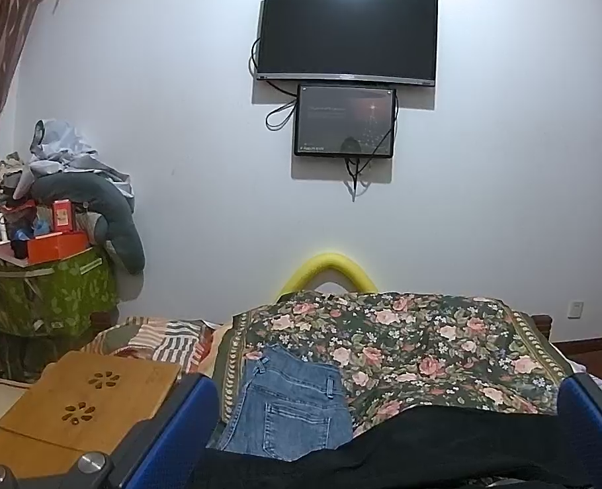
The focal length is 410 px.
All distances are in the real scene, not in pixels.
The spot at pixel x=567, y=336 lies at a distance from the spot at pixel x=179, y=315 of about 1.97 m.
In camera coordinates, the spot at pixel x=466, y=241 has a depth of 1.70 m.
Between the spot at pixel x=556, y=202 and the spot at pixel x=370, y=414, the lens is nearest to the spot at pixel x=370, y=414.
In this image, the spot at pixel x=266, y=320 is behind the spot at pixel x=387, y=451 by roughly 0.52 m.
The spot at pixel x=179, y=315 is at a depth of 1.83 m.
